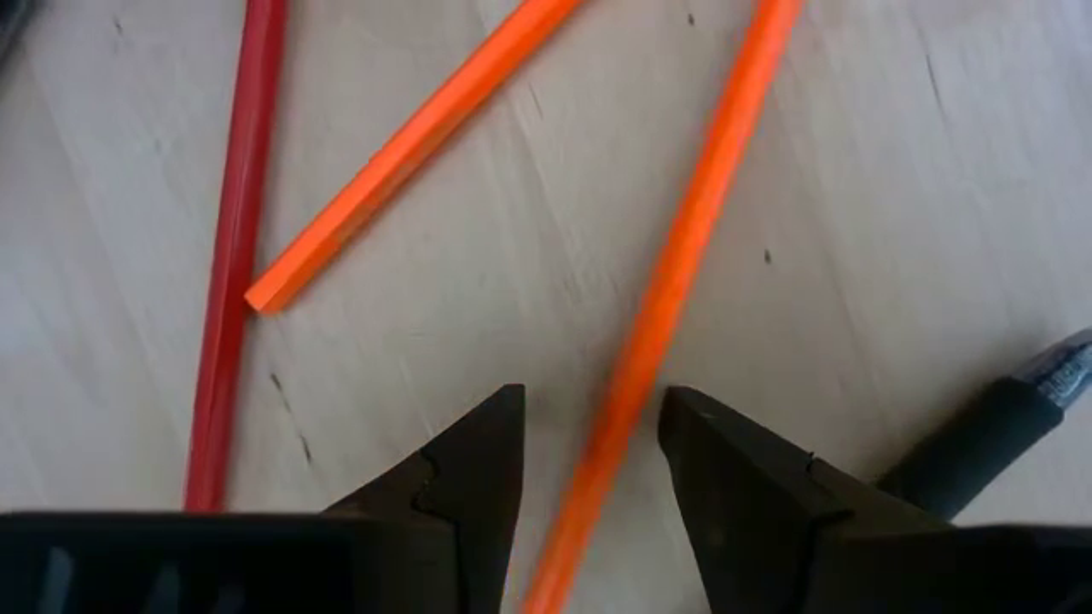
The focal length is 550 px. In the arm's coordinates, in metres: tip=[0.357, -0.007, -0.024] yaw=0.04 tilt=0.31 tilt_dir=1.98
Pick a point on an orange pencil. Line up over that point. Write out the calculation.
Orange pencil: pixel (674, 290)
Where the gripper would land: (602, 408)
Error right in the picture ≈ 0.012 m
Error up in the picture ≈ 0.024 m
Picture right, in the arm's axes = (cos(yaw), sin(yaw)) = (cos(0.04), sin(0.04)) = (0.999, 0.040)
Picture up, in the arm's axes = (-sin(yaw), cos(yaw)) = (-0.040, 0.999)
Move = error right * picture right + error up * picture up = 0.012 * (0.999, 0.040) + 0.024 * (-0.040, 0.999) = (0.011, 0.024) m
Goal = tip + move = (0.357, -0.007) + (0.011, 0.024) = (0.368, 0.017) m
Distance to move = sqrt(0.011^2 + 0.024^2) = 0.026 m
Lined up before moving (within 0.02 m)? 0.026 >= 0.02, so no
